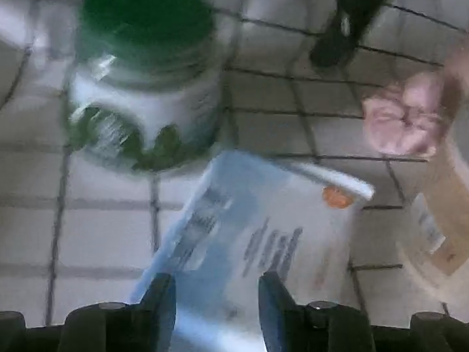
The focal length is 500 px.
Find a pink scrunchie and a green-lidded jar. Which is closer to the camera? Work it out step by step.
Pink scrunchie: at (404, 122), depth ≈ 29.0 cm
Green-lidded jar: at (146, 74), depth ≈ 20.6 cm
Compare the depths: 20.6 < 29.0
Closer: green-lidded jar
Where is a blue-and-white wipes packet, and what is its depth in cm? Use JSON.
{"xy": [255, 216], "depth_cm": 22.9}
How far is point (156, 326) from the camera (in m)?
0.105
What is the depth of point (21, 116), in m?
0.265
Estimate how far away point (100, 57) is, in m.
0.205
